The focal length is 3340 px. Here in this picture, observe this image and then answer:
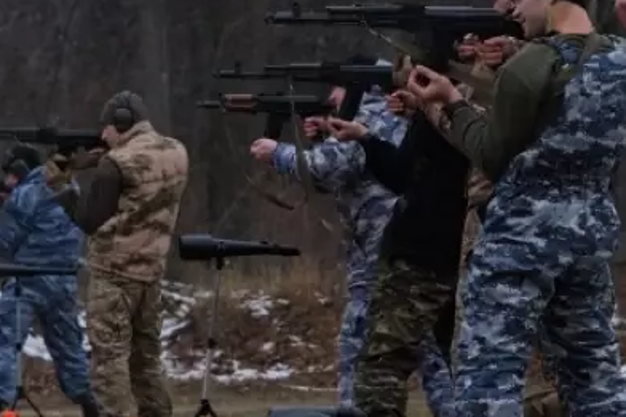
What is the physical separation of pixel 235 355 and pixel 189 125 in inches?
906

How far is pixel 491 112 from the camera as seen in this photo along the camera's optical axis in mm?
11472

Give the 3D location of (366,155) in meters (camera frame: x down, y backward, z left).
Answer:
(-0.24, -15.28, -0.24)

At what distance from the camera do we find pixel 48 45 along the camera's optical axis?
62445 millimetres

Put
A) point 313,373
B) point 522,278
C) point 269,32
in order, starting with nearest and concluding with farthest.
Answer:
point 522,278 → point 313,373 → point 269,32

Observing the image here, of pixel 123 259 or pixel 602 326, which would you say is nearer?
pixel 602 326

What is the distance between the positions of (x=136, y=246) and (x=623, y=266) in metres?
18.8

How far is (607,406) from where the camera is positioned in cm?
1194

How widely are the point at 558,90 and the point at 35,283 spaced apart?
41.1 ft

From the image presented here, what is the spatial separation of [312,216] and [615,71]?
1454 inches

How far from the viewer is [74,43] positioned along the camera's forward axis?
62.2 metres

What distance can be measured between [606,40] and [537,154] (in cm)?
54

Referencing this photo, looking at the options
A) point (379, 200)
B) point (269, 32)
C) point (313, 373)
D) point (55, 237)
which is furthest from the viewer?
point (269, 32)

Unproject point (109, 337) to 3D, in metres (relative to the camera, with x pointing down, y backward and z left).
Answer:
(0.74, -19.00, 1.16)

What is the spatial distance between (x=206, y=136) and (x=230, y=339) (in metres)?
20.6

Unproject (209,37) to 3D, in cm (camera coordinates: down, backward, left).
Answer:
(-290, -5671, 175)

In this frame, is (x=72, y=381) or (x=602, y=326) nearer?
(x=602, y=326)

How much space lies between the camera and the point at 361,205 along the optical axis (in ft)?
55.6

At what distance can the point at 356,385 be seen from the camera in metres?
15.0

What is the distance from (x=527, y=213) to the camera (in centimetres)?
1158

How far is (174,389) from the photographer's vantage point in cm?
3320

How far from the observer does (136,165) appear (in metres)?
19.3

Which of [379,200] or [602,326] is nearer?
[602,326]
